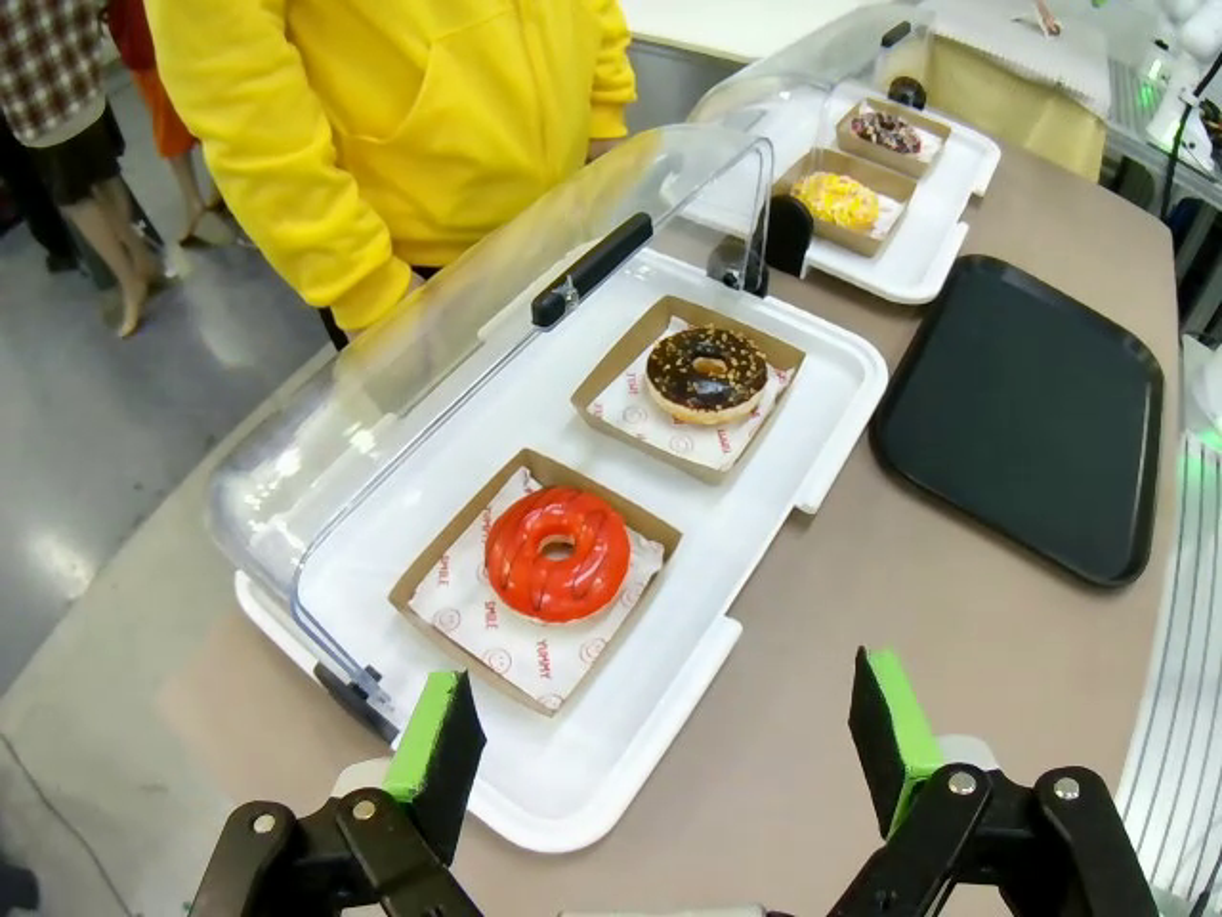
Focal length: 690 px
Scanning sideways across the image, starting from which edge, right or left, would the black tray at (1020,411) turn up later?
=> left
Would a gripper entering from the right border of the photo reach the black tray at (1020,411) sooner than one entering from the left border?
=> yes
